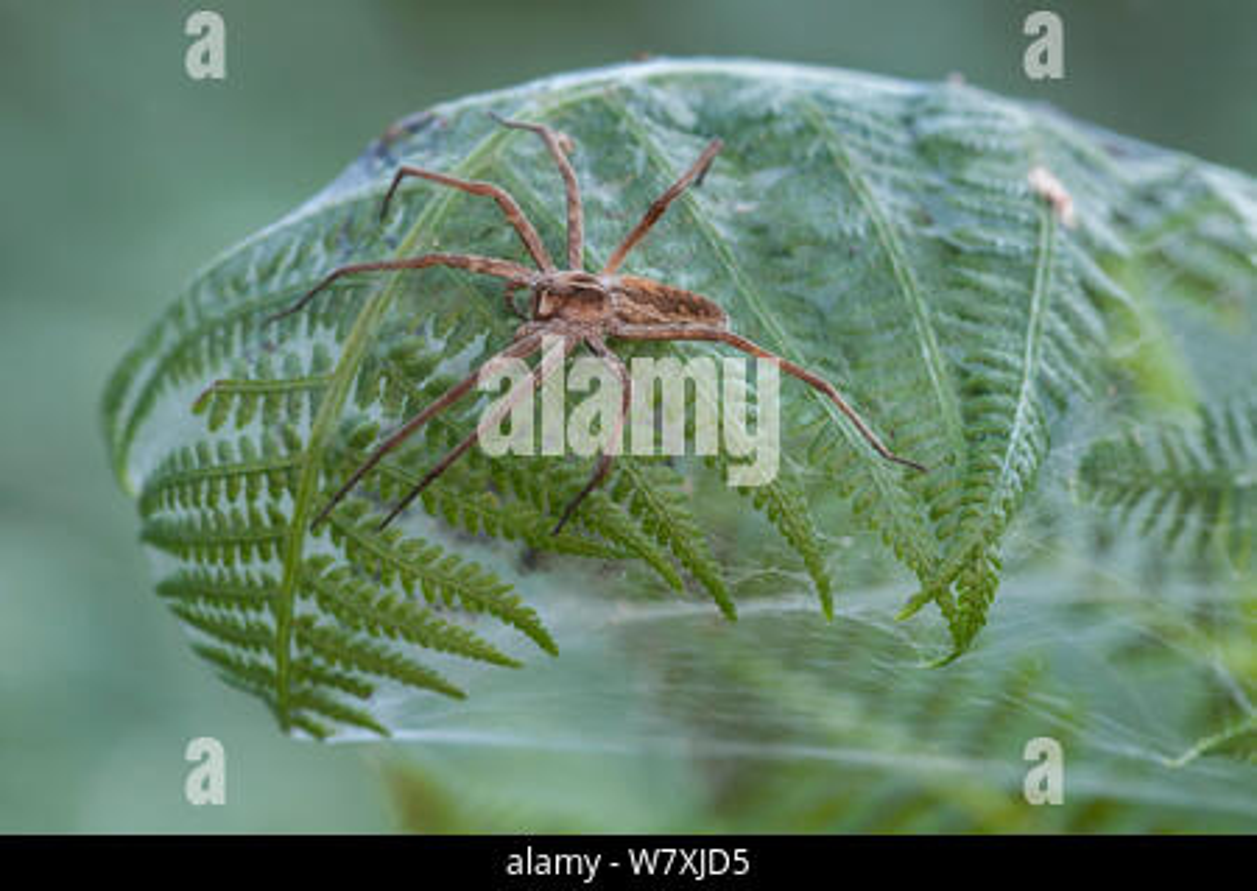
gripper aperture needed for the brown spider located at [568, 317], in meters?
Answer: I'd estimate 0.034 meters.
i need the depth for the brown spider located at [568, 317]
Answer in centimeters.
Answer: The brown spider located at [568, 317] sits about 14.2 centimeters away.
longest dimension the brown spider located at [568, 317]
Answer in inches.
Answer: I'd say 2.3 inches.
